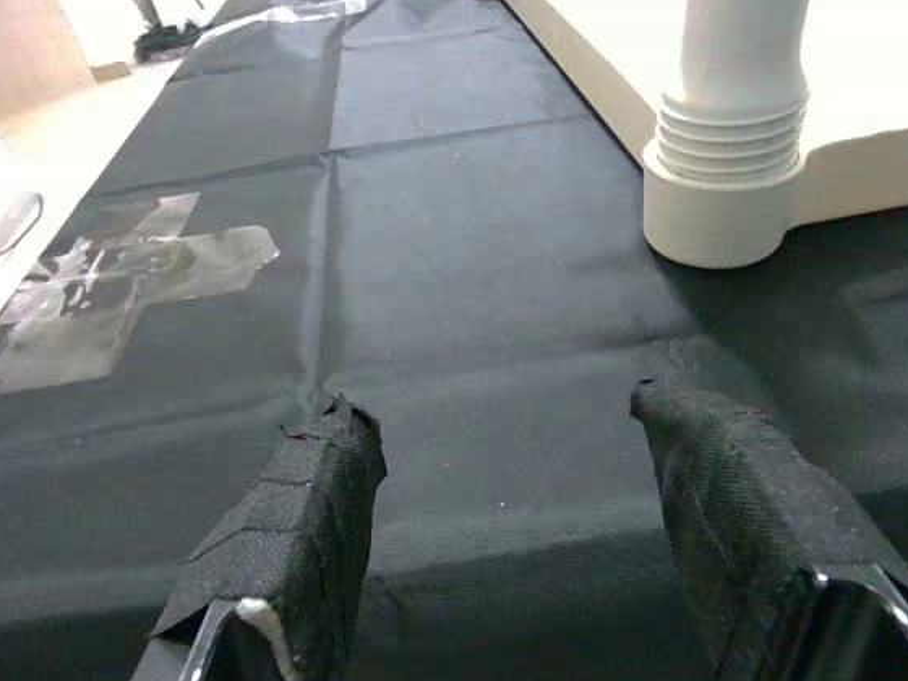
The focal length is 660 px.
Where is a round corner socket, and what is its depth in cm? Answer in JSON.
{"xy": [701, 224], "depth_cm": 22.9}
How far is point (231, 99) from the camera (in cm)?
46.7
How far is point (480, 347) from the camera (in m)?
0.226
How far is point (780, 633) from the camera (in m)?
0.064
